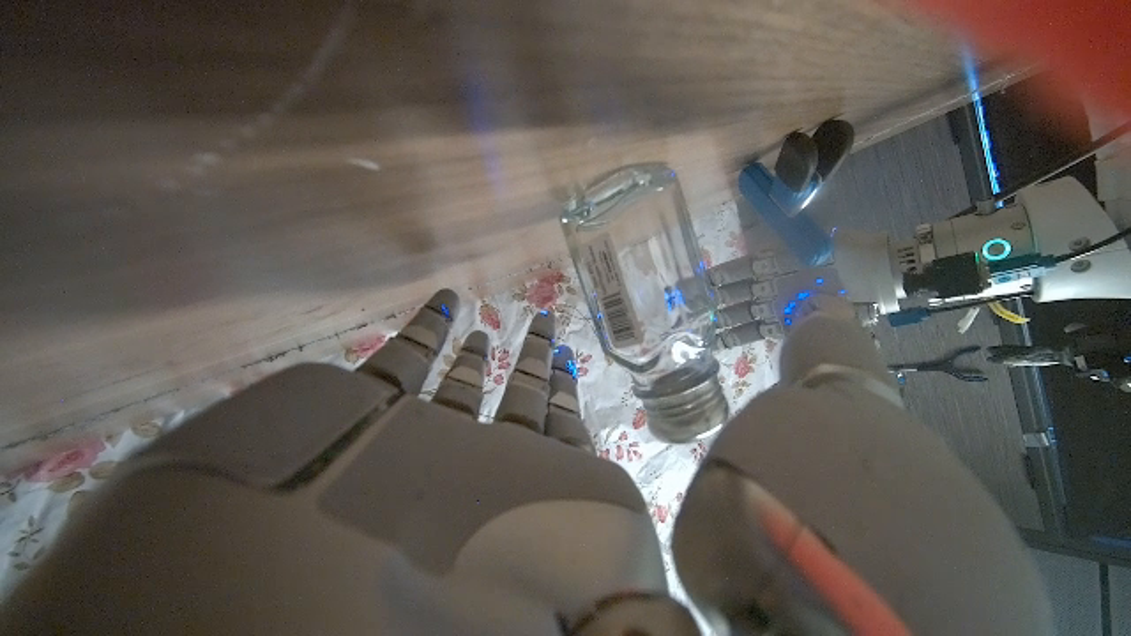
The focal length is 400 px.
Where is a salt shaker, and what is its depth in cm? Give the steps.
Pixel: (640, 302)
Edge pixels: (593, 324), (713, 285)
Size in the image = √((713 − 593)² + (324 − 285)²) = 126 px
Real size ≈ 4.8 cm
Distance = focal length × real size / size in the image = 400 × 4.8 / 126 = 15.2 cm
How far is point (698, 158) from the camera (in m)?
0.168
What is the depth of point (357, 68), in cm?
4.4
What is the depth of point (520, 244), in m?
0.221
